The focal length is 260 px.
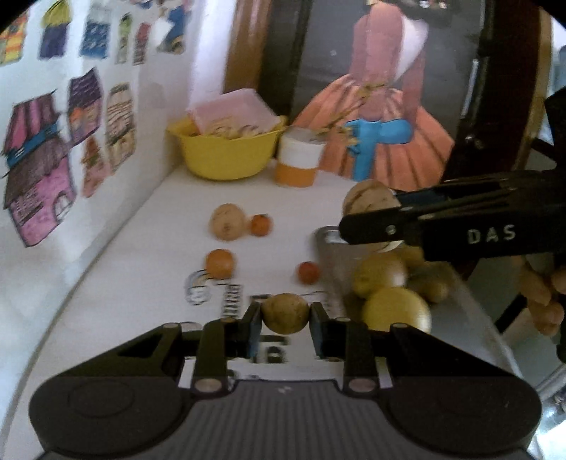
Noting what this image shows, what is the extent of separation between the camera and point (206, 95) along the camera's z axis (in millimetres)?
494

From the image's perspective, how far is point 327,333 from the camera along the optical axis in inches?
4.25

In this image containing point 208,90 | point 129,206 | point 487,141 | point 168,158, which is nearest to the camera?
point 129,206

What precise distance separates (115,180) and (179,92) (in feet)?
0.88

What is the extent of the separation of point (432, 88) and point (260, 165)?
671 millimetres

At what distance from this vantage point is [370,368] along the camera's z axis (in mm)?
67

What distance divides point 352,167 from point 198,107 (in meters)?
0.58

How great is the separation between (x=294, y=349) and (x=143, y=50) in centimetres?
39.2

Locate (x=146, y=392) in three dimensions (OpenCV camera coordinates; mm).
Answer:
(-33, 36, 50)

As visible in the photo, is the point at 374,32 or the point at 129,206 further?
the point at 374,32

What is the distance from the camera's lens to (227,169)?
0.42m

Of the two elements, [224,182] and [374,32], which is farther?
[374,32]

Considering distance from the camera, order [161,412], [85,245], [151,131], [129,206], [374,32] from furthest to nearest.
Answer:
[374,32], [151,131], [129,206], [85,245], [161,412]

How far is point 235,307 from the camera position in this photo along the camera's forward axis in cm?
23.6

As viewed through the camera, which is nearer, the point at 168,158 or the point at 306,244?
the point at 306,244

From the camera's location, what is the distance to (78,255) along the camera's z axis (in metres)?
0.19

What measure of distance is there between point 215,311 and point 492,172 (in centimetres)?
96.4

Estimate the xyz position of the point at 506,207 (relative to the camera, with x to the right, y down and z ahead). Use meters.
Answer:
(0.085, -0.015, 0.073)

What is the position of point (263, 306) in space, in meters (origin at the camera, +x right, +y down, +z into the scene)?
(-0.012, 0.036, 0.150)

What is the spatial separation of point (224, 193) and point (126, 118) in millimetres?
207

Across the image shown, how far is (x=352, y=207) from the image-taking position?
0.511 feet

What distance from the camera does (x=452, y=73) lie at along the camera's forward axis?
0.60m

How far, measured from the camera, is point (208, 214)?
35.9 cm
